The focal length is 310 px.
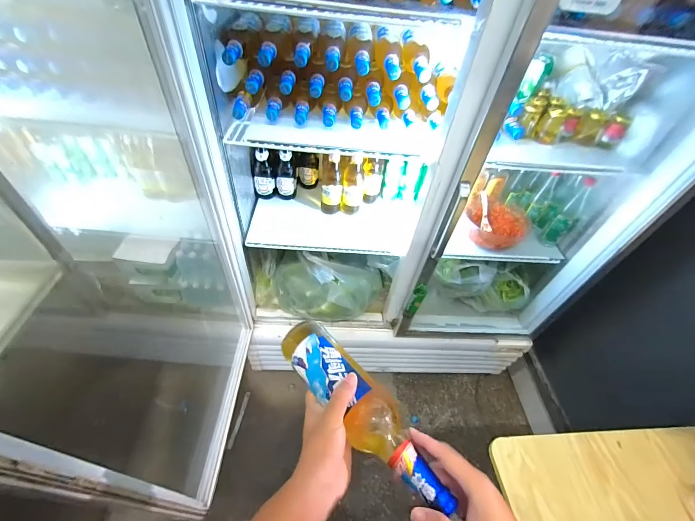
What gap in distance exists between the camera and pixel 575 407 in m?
1.439

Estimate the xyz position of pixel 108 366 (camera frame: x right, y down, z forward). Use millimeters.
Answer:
(-897, 398, 1152)

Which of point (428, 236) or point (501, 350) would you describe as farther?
point (501, 350)

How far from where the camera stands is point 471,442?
4.319ft

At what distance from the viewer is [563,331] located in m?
1.446

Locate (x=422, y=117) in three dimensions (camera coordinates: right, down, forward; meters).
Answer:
(0.207, -0.397, 0.852)

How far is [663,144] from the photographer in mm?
721

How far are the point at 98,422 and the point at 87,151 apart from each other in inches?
38.72

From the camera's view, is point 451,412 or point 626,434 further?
point 451,412

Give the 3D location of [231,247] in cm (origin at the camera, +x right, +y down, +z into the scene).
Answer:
(-32.4, -3.7, 85.6)

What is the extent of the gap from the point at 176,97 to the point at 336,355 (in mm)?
524

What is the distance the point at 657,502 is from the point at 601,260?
1.915ft

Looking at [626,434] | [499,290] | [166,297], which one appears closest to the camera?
[626,434]

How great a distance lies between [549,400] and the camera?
1288 mm

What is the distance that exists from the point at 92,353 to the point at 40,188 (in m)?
0.628

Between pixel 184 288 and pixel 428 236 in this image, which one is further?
pixel 184 288

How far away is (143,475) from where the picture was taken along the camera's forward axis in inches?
45.27

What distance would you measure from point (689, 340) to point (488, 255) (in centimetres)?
71.4

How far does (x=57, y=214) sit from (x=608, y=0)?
66.98 inches

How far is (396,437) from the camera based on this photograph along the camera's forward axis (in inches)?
13.81

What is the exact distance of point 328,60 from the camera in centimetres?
68.5

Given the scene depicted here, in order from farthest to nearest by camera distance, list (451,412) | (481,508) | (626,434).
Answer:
1. (451,412)
2. (626,434)
3. (481,508)

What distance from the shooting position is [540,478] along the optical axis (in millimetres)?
661
